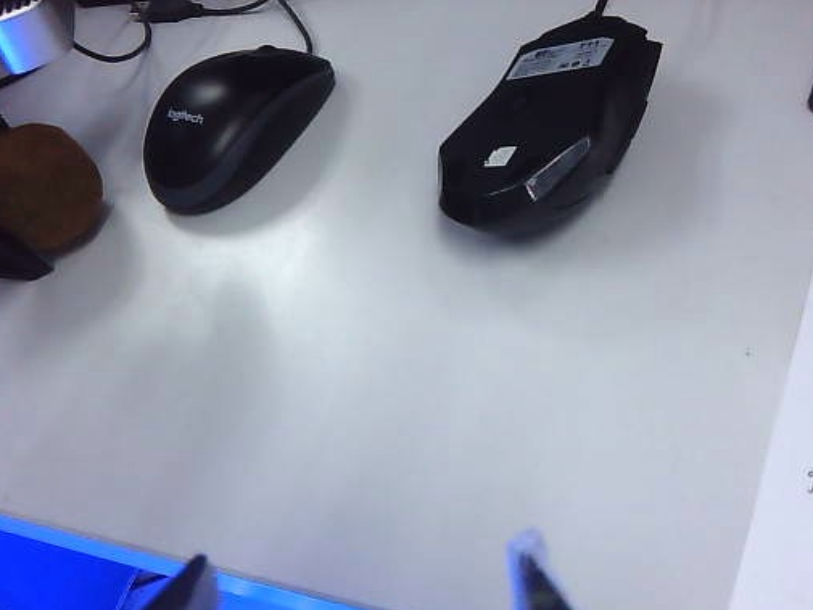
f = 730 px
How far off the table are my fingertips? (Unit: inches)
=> 5.0
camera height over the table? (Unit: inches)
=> 8.7
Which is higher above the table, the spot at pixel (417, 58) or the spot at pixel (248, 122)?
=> spot at pixel (248, 122)
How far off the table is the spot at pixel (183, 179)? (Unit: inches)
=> 0.8
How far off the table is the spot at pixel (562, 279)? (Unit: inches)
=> 0.0
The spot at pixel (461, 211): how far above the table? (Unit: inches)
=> 1.2
